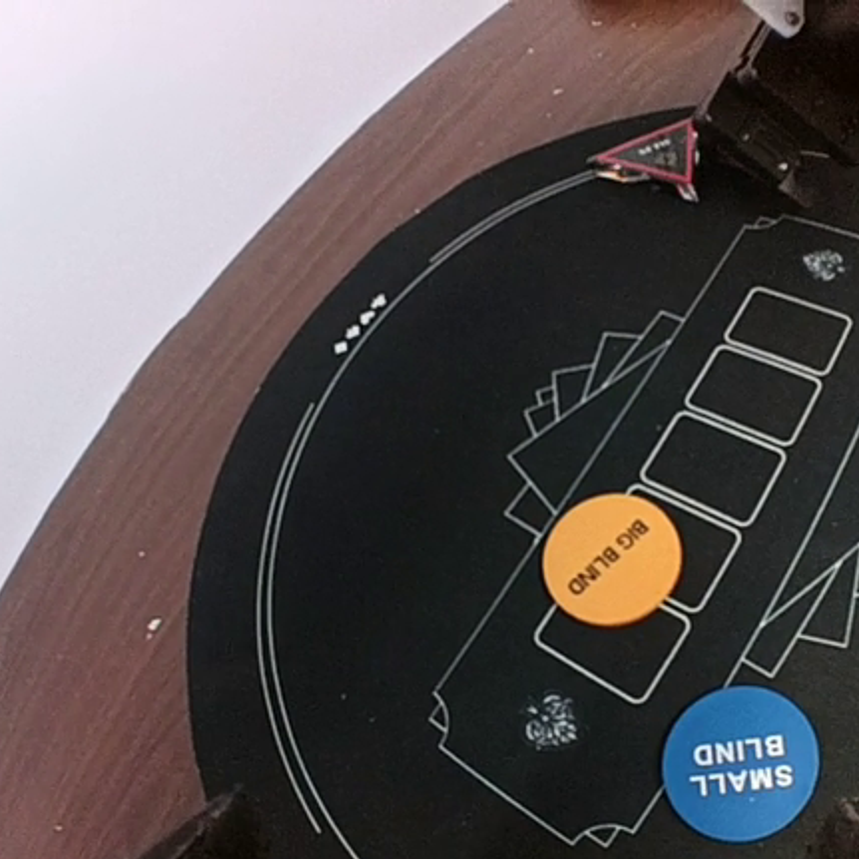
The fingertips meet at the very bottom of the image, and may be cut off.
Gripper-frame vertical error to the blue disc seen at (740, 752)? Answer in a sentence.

The gripper should go 6.2 centimeters down.

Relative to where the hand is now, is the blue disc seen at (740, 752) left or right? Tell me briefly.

Right!

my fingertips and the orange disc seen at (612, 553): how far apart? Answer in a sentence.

Distance is 14.6 centimeters.

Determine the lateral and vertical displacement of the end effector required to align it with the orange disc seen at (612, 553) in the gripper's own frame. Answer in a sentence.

You'd move 2.6 centimeters right and 2.7 centimeters down.

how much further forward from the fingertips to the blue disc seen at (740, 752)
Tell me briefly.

Around 7.8 centimeters forward.

